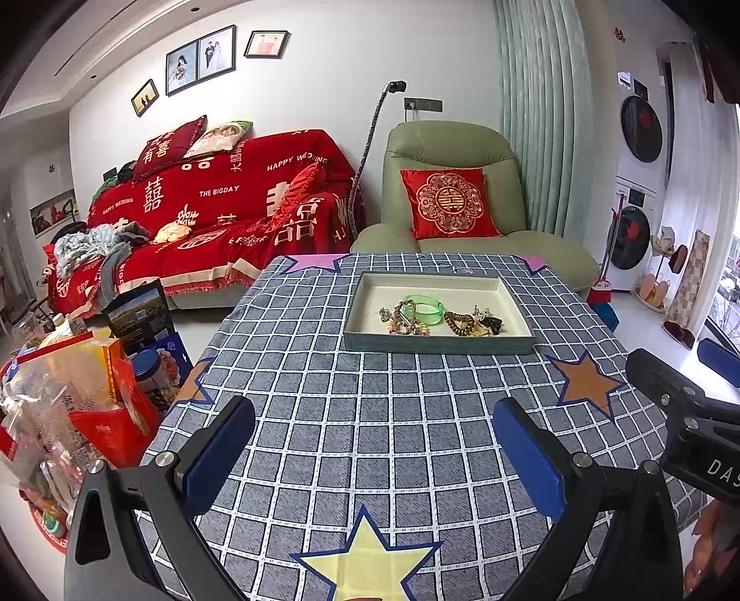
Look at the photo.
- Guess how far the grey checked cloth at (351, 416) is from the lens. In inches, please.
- 12.8 inches
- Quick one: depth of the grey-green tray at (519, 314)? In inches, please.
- 17.5 inches
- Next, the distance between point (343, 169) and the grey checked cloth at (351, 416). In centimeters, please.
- 164.2 centimeters
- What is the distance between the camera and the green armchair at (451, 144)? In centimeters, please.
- 126.0 centimeters
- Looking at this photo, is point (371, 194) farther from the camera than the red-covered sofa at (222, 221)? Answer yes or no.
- yes
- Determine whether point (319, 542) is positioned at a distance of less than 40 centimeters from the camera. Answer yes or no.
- yes
